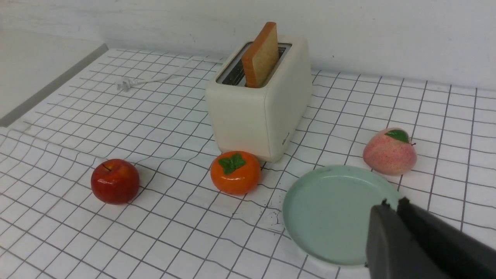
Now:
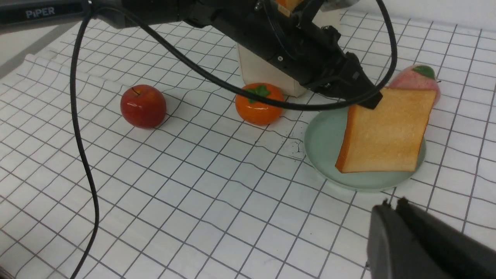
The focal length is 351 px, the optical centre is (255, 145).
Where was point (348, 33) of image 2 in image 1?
[322, 94]
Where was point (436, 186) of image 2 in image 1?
hidden
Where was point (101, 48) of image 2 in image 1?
[76, 117]
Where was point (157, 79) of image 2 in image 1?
[132, 149]
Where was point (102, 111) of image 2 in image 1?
[74, 186]
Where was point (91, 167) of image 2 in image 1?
[60, 251]
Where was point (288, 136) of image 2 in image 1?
[267, 206]
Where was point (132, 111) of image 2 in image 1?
[102, 188]
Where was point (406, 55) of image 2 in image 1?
[380, 114]
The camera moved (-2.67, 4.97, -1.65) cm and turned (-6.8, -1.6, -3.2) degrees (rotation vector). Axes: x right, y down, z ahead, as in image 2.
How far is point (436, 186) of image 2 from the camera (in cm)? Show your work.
Match in image 1: hidden, so can't triangulate
Depth by eye ≈ 51.5 cm
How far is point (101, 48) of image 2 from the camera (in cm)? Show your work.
Match in image 1: (76, 117)
Lens distortion: small
Corrected for the turn = (76, 117) rotated by (6.8, 1.6, 3.2) degrees = (88, 65)
Disparity in y = 65 - 48 = 17 px
Pixels from centre = 65 - 145 = -80 px
Depth = (focal length * move down - pixels from centre * move ahead) / disparity = (351 * 4.97 - (-80) * (-1.65)) / 17 = (1744.47 - 132) / 17 = 1612.47 / 17 = 94.9 cm
